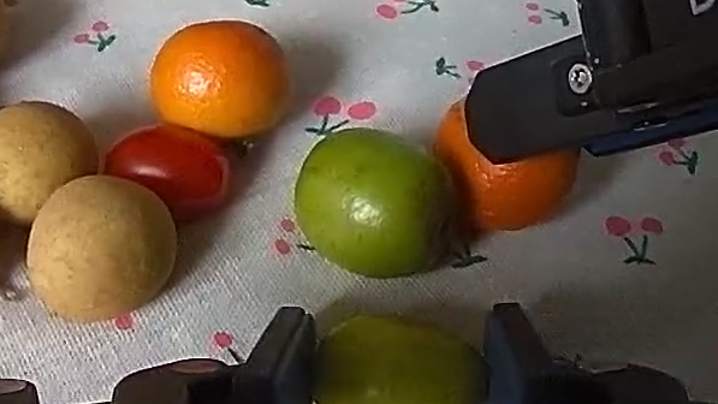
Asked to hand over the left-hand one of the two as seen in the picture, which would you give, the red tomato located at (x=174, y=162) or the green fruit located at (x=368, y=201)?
the red tomato

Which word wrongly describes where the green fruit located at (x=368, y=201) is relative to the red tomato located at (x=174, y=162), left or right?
left

